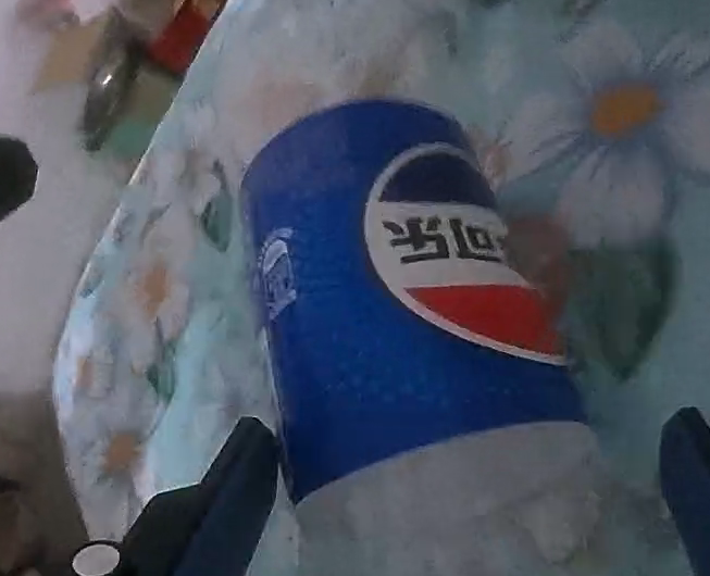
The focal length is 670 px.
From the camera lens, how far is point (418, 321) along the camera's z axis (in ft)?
0.366

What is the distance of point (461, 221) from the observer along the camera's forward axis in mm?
126

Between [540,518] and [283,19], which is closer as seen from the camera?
[540,518]

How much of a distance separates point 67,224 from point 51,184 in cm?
10.8

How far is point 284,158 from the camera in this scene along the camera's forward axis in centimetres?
14.0

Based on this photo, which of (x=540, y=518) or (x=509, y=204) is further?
(x=509, y=204)

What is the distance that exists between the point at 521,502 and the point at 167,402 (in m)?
0.193

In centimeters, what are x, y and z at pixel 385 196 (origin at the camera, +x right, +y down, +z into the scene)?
(0.6, -1.7, 12.6)

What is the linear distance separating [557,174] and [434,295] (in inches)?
3.06

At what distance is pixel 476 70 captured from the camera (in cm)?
20.4

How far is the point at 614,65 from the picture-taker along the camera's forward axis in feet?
0.558

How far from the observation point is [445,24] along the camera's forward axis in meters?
0.222

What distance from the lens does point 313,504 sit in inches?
4.29

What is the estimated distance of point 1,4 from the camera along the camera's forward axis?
1219mm

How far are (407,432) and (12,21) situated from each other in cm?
150.2

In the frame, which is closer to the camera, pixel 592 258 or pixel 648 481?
pixel 648 481

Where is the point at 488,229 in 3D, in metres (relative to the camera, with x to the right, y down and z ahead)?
(0.026, -0.011, 0.129)

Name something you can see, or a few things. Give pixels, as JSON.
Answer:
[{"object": "empty clear Pepsi bottle", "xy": [427, 368]}]
